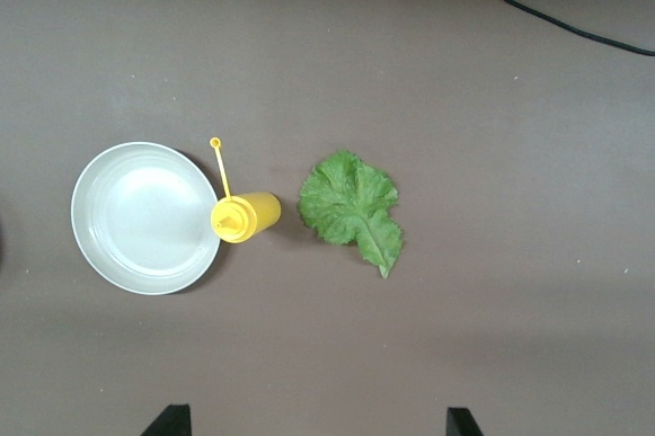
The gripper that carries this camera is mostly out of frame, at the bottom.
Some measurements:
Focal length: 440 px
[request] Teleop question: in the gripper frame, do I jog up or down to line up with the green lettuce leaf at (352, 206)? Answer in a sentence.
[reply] In the gripper's frame, pointing straight at the green lettuce leaf at (352, 206) requires the gripper to move up.
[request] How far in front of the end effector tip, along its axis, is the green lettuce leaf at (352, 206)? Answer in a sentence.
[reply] The green lettuce leaf at (352, 206) is 40.9 centimeters ahead.
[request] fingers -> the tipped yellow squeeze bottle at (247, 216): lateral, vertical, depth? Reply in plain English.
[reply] 8.9 centimeters left, 7.0 centimeters up and 27.6 centimeters forward in the hand's frame.
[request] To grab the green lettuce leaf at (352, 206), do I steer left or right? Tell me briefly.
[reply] right
